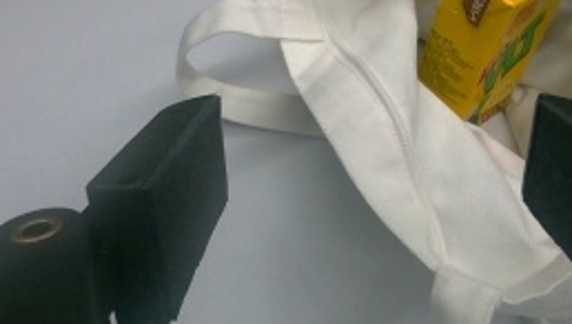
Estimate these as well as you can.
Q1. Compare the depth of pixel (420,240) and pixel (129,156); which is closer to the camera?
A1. Pixel (129,156).

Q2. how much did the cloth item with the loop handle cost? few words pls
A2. Can't tell from the photo.

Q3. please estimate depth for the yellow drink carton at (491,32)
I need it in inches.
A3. 9.1 inches.

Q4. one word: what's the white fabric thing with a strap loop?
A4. Bag

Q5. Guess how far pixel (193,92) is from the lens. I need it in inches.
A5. 11.9 inches.

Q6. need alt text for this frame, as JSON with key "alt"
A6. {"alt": "Dark gripper jaws in front of a white cloth bag with a yellow carton in it, on a pale surface"}

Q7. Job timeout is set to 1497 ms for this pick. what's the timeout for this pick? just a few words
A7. 1497 ms

